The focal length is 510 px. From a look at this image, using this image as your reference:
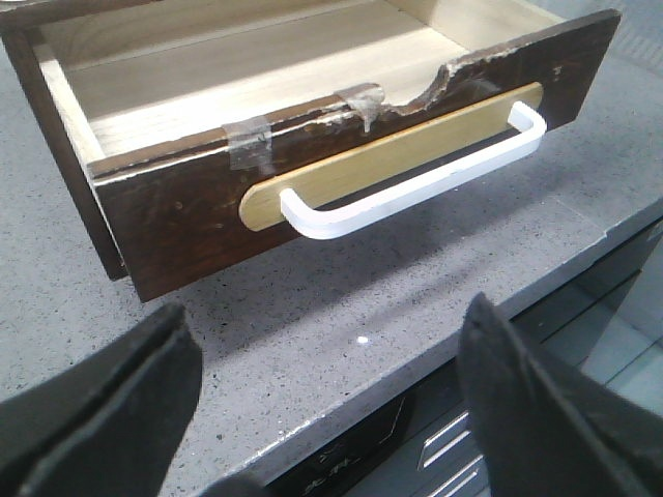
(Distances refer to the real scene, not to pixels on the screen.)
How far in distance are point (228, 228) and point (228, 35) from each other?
24.6cm

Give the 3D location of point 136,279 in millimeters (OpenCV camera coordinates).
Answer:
(-91, 25, 237)

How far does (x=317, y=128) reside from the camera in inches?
9.26

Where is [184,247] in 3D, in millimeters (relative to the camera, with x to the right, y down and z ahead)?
(-70, 11, 240)

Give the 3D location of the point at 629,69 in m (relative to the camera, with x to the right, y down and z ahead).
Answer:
(0.376, -0.197, 0.649)

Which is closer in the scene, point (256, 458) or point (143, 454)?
point (143, 454)

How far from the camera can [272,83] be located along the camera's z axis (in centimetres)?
38.3

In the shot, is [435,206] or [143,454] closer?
[143,454]

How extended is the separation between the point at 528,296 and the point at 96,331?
1.104 ft

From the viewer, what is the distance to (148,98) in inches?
14.19

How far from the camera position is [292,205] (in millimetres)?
239

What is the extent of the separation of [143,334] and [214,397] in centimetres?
26.4

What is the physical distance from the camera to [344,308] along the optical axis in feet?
1.260

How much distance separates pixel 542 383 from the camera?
80 mm

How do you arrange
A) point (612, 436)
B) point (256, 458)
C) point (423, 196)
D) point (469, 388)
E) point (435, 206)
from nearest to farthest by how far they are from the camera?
point (612, 436) → point (469, 388) → point (423, 196) → point (256, 458) → point (435, 206)

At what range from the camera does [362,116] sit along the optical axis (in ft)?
0.791

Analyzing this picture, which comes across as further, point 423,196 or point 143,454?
point 423,196

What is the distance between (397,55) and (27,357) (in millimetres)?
354

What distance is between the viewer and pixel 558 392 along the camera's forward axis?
76 millimetres

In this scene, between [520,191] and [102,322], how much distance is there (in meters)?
0.378

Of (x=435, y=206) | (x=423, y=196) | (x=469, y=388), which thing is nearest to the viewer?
(x=469, y=388)

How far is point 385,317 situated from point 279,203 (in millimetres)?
165

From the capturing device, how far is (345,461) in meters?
0.393
